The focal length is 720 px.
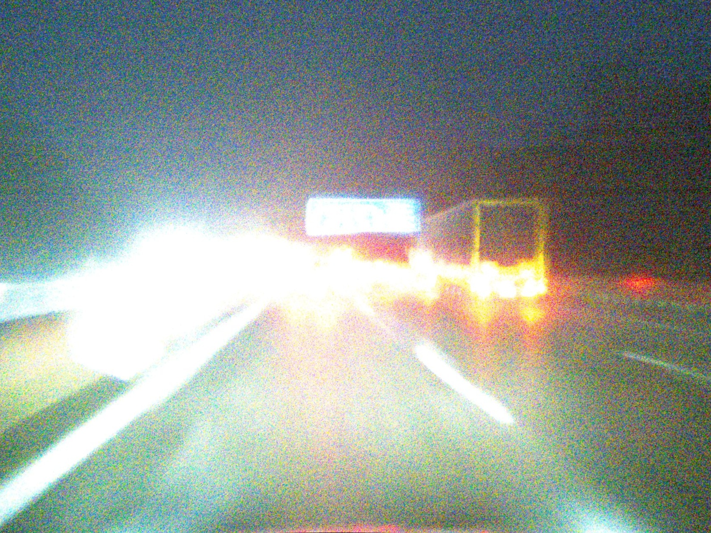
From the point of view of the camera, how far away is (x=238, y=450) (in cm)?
591

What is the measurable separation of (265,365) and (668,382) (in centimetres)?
568

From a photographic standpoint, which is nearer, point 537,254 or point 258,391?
point 258,391

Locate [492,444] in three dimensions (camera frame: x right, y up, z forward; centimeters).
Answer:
(117, -145, 619)

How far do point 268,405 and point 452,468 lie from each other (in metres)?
2.77

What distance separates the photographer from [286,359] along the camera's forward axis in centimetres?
1150

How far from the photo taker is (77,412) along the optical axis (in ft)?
23.7

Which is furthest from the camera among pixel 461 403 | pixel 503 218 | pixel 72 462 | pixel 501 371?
pixel 503 218

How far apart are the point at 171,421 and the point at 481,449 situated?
9.75 ft

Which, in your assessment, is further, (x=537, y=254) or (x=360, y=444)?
(x=537, y=254)

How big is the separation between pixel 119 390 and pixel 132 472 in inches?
134

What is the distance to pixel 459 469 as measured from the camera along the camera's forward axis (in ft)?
17.9

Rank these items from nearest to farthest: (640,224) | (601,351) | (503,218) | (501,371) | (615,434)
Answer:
(615,434)
(501,371)
(601,351)
(503,218)
(640,224)

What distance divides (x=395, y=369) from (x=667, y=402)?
12.1ft

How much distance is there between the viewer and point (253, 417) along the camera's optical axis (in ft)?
23.3

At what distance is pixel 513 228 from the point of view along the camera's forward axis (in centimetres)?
2626

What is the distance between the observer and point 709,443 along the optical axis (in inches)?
255

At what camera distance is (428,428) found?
6.79 metres

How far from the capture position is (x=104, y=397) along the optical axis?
8.13 m

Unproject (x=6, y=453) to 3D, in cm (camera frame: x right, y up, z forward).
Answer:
(-284, -145, 578)

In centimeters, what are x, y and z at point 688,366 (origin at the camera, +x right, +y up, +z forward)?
(519, -149, 1135)

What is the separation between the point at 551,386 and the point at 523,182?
1793 cm
